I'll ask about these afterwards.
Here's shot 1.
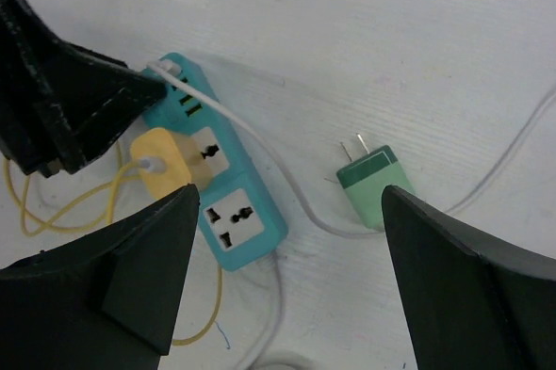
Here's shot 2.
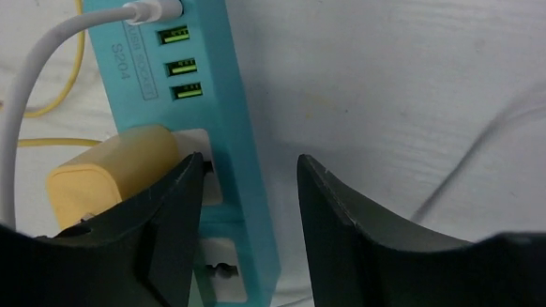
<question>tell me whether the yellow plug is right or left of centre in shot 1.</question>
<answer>left</answer>
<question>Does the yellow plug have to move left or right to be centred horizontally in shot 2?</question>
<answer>right</answer>
